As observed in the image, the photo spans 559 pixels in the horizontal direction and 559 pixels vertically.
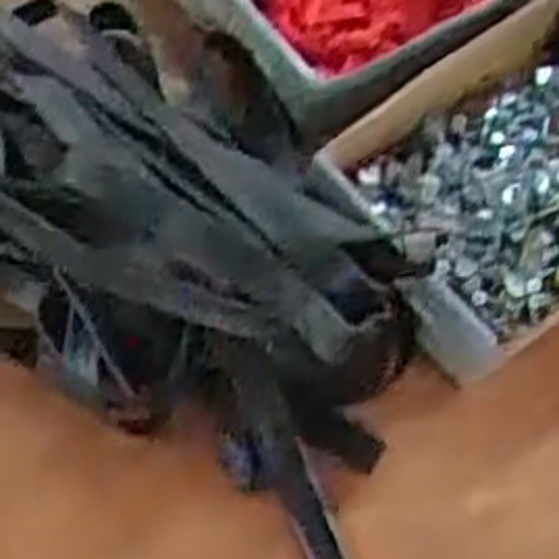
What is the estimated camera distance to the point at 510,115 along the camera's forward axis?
2.727 ft

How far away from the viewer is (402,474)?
0.742m

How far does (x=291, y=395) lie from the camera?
73.5cm

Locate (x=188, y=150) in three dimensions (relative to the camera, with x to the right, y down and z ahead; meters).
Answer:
(-0.055, -0.077, 0.754)

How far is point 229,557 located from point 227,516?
0.024 m

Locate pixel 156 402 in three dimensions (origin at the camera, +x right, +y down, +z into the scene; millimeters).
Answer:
(-71, 71, 719)

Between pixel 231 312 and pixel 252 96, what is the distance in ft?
0.533

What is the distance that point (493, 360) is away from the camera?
29.63 inches

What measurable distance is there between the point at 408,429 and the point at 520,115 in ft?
0.736

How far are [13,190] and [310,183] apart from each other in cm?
17.7

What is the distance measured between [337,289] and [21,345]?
0.640 ft

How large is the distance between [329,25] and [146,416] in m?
0.288

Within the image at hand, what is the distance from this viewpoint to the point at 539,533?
0.737m

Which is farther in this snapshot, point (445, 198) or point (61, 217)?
point (445, 198)

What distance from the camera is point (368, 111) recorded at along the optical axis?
76.9cm

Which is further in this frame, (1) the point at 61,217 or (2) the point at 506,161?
(2) the point at 506,161

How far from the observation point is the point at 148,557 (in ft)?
2.315

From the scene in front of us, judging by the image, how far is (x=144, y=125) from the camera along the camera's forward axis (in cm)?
77.2

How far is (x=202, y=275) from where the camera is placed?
2.316ft

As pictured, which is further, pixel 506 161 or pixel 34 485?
pixel 506 161

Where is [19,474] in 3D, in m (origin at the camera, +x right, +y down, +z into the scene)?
(-0.150, 0.113, 0.709)
